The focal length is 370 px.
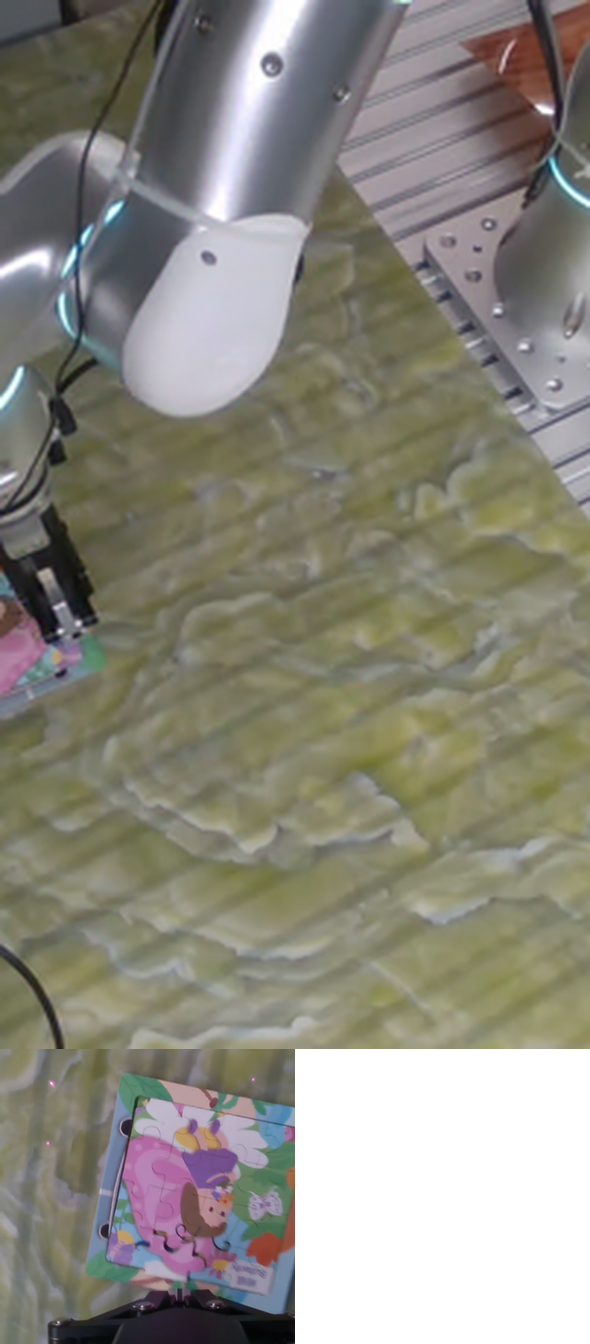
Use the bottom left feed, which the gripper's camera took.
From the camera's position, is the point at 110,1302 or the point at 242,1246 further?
the point at 110,1302

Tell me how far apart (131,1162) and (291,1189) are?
0.115 m

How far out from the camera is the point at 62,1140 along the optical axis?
0.274m

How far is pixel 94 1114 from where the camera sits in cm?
26.9

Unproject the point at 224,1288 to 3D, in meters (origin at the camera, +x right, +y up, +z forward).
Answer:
(0.057, -0.068, 0.268)

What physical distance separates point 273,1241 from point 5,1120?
0.211m

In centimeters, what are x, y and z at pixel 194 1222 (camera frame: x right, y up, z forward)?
(3.4, -1.9, 26.5)

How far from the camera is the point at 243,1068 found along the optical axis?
0.253m

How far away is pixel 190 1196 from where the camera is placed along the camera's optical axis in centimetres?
26.3

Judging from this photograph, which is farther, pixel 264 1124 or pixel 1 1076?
pixel 1 1076

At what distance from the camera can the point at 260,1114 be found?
251 millimetres

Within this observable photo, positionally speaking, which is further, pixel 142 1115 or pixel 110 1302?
pixel 110 1302

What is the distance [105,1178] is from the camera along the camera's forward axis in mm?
269

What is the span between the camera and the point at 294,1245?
0.853 feet

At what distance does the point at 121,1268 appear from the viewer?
27.6 centimetres

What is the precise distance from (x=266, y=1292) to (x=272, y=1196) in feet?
0.235

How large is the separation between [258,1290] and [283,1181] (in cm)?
8.1

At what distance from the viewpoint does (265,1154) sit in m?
0.253

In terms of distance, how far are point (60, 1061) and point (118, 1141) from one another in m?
0.068

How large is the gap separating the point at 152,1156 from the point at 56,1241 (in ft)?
0.315

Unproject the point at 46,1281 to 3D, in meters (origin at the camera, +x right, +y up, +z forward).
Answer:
(-0.075, -0.063, 0.288)
